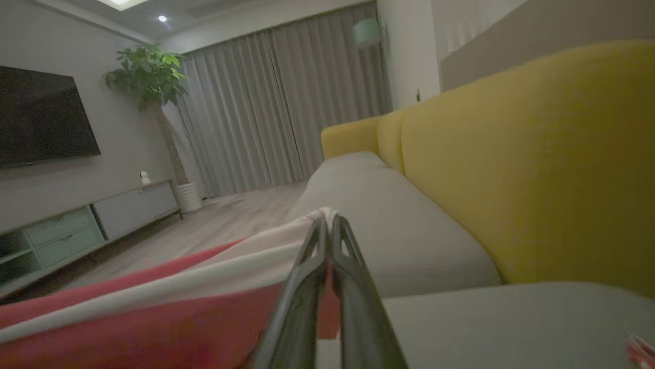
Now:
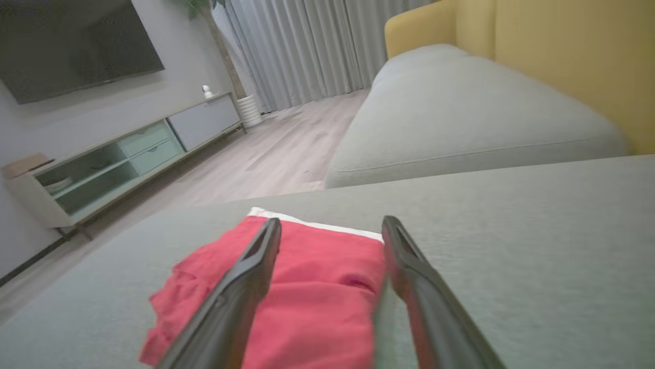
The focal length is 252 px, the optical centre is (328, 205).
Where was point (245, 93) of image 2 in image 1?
[187, 180]
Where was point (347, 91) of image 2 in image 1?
[290, 182]
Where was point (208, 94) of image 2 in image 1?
[145, 180]
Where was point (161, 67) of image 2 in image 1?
[97, 153]
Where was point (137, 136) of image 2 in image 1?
[49, 223]
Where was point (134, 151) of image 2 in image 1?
[42, 240]
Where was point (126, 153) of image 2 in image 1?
[31, 242]
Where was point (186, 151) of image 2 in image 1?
[107, 240]
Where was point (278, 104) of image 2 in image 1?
[221, 191]
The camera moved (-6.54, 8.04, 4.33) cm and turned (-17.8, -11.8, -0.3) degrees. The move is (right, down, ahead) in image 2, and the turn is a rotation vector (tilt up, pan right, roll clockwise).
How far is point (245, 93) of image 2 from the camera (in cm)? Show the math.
Same point in image 1: (187, 180)
Lens distortion: small
Without the rotation = (187, 180) rotated by (17.8, 11.8, 0.3) degrees = (241, 101)
Shift in y = 101 - 93 = 8 px, too small to triangulate
Depth by eye ~ 334.6 cm
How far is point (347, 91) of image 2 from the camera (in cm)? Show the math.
Same point in image 1: (290, 182)
Lens distortion: small
Without the rotation = (290, 182) rotated by (17.8, 11.8, 0.3) degrees = (342, 98)
Shift in y = 98 - 91 = 7 px, too small to triangulate
Depth by eye ~ 351.4 cm
